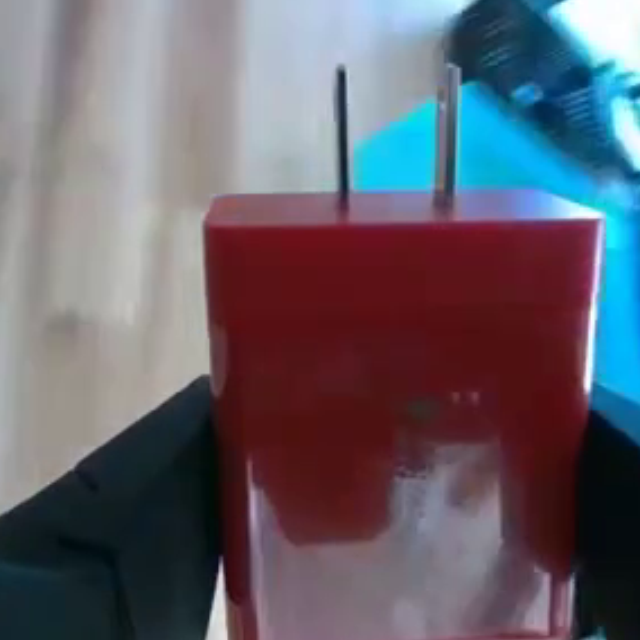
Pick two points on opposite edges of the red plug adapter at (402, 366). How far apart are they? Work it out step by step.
Real size ≈ 4.4 cm
Endpoints: (212, 379), (590, 355)
Size in pixels = √((590 - 212)² + (379 - 355)²) = 379 px
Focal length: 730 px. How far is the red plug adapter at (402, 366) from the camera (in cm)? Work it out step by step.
Distance = focal length · real size / size in pixels = 730 · 4.4 / 379 = 8.5 cm
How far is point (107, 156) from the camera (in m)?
0.261
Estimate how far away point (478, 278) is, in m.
0.083
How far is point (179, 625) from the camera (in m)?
0.078
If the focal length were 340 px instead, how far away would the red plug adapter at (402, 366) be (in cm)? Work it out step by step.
Distance = focal length · real size / size in pixels = 340 · 4.4 / 379 = 3.9 cm
